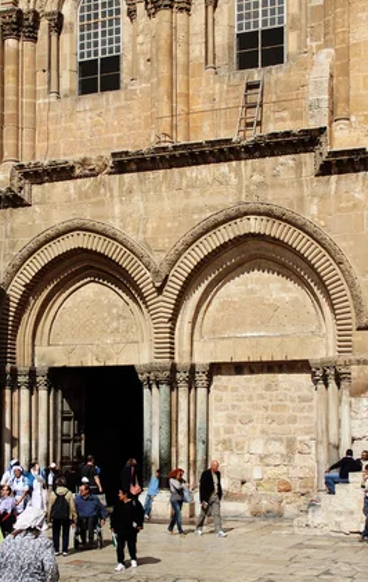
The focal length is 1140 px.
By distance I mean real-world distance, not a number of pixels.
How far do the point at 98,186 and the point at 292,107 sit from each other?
403 centimetres

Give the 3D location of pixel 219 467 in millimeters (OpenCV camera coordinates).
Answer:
(654, 3273, 21085)

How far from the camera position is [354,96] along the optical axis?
20.3m

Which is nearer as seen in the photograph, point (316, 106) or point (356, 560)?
point (356, 560)

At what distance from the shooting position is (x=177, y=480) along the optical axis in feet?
62.3

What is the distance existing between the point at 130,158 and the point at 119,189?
67 cm

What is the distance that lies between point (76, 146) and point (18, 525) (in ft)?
48.7

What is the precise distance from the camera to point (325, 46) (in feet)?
68.8

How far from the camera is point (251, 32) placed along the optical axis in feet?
72.6

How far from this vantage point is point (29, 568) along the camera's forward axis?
889 centimetres

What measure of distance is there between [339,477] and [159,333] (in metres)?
4.65

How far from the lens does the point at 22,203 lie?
2269cm

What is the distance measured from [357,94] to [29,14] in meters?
7.43

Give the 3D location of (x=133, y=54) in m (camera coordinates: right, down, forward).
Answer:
(-1.02, -4.76, 22.87)

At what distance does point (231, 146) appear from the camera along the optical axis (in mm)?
20746

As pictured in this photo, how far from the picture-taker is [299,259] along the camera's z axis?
20.6 meters

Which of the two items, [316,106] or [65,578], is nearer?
[65,578]

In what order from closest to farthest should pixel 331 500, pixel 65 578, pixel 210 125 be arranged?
pixel 65 578 < pixel 331 500 < pixel 210 125

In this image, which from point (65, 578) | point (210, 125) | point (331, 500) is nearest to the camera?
point (65, 578)

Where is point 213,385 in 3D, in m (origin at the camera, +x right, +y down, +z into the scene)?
(0.56, 1.80, 21.58)

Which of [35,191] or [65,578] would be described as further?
[35,191]

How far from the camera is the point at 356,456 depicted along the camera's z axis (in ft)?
63.6

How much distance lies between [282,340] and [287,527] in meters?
3.40
